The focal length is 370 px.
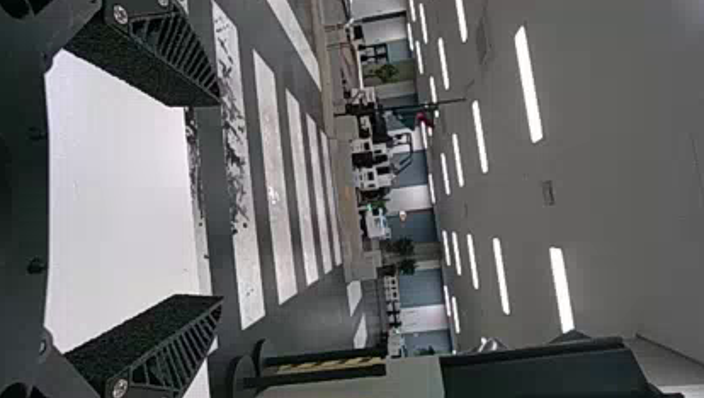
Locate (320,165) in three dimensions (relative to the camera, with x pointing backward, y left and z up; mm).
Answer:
(-5628, 476, 503)

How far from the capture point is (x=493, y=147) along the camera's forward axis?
573.0 centimetres

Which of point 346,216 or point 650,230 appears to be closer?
point 650,230

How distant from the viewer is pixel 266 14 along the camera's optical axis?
3.796 metres

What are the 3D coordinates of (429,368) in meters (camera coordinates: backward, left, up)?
(-2.611, -0.551, -1.207)

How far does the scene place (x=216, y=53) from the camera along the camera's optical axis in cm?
253.8

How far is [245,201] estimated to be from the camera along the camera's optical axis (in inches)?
105.90

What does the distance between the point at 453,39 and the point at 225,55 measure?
6.207 meters

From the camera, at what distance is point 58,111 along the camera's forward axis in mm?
379

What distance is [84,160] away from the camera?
0.401 m

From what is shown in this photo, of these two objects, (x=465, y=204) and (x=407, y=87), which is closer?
(x=465, y=204)

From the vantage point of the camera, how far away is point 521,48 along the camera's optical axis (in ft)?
13.212

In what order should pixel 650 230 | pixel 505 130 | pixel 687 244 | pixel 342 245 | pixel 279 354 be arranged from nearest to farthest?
pixel 687 244, pixel 650 230, pixel 279 354, pixel 505 130, pixel 342 245

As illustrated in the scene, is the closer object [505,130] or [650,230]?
[650,230]

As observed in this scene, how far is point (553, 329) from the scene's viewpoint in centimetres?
415.0

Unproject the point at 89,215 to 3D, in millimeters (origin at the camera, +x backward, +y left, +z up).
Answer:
(-398, 282, -17)

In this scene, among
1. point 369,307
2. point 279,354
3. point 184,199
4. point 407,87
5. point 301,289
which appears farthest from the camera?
point 407,87

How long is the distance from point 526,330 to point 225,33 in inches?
203.66

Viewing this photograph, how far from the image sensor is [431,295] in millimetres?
13987

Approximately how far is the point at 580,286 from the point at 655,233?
49.50 inches

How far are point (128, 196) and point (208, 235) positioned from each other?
1739 millimetres

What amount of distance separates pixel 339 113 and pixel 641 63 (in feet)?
16.920

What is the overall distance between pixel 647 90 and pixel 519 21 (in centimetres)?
227.1
